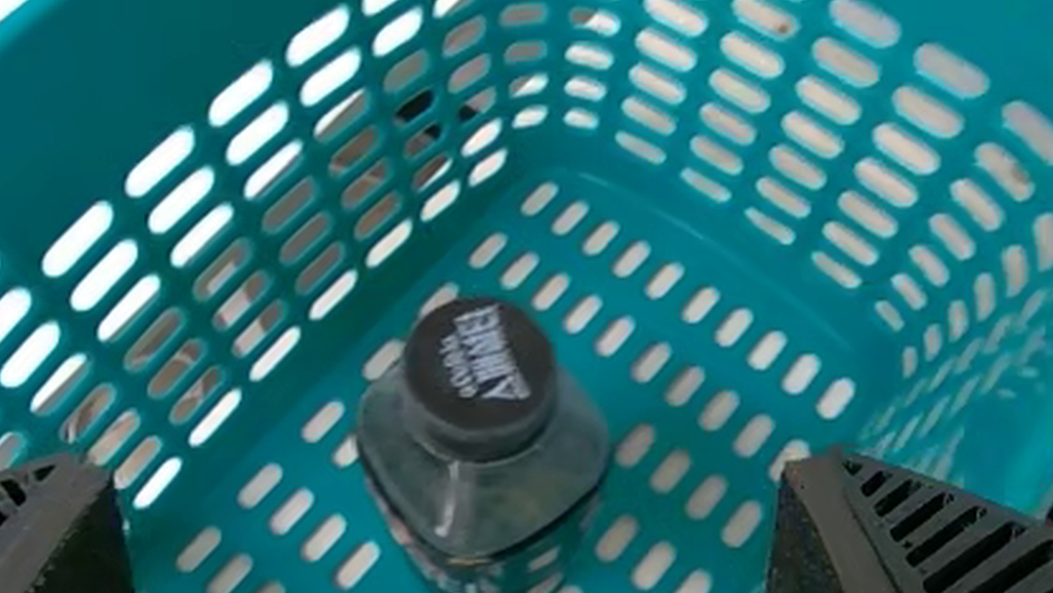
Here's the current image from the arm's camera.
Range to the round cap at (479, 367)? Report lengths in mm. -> Roughly 247 mm from the viewpoint.
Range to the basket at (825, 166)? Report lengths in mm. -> Roughly 390 mm from the viewpoint.
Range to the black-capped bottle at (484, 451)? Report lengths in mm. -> Roughly 246 mm from the viewpoint.
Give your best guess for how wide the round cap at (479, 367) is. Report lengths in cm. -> It's about 3.8 cm across.
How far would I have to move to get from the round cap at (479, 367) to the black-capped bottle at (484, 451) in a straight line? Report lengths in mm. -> Straight line: 21 mm.
